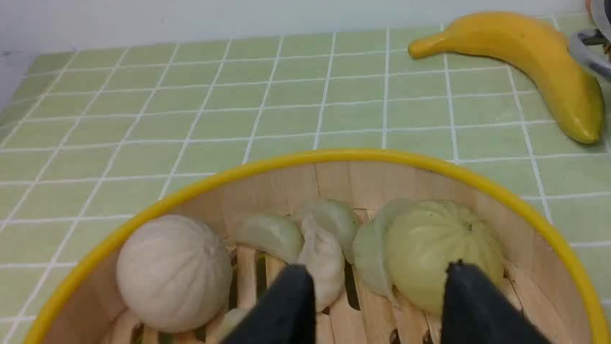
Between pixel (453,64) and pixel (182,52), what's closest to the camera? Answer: pixel (453,64)
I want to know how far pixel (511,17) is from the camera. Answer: ~48.8 cm
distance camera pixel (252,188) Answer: ~36.1 cm
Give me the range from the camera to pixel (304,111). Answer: ~48.1 cm
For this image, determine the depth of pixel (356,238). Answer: ~32.9 cm
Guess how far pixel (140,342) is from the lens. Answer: ~32.7 cm
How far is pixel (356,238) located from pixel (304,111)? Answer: ~17.3 cm
